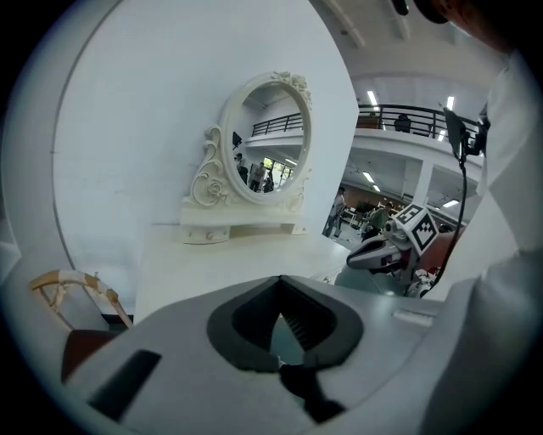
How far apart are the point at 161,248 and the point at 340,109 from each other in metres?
1.559

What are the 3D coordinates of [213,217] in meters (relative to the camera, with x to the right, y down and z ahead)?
(-0.237, 0.003, 0.471)

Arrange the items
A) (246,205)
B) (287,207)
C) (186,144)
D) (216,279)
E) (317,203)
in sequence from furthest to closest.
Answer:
1. (317,203)
2. (287,207)
3. (246,205)
4. (186,144)
5. (216,279)

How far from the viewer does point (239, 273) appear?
1.258 ft

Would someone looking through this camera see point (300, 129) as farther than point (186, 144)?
Yes

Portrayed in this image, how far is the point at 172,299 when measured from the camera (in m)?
0.217

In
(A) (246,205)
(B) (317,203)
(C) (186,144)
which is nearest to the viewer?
(C) (186,144)

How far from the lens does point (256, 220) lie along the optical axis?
23.67 inches

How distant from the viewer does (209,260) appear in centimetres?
38.7

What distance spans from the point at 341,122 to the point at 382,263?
1.304 meters

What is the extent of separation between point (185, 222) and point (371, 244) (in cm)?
53.7

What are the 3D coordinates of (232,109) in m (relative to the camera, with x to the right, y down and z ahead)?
(-0.165, -0.430, 0.408)

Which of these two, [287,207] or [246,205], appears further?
[287,207]

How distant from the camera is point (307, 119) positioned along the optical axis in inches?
26.72

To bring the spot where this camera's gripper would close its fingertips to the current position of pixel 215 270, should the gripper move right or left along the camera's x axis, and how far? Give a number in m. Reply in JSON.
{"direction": "left", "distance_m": 0.189}

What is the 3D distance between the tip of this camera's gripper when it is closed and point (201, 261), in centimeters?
36.8

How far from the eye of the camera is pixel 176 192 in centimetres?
45.6

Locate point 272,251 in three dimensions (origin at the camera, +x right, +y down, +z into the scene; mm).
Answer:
(-7, 156, 564)

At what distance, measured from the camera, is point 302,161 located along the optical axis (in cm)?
78.8

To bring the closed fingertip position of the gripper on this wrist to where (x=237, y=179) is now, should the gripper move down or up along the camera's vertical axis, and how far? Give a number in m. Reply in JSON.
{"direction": "up", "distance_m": 0.224}

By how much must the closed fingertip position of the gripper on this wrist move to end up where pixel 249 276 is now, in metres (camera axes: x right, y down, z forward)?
(-0.086, 0.136, 0.272)

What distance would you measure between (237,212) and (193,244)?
0.247 m

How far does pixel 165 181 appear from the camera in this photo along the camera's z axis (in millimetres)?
414

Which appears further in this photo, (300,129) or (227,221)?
(300,129)

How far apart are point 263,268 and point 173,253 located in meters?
0.313

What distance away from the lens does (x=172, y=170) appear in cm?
41.7

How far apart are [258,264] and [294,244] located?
310 mm
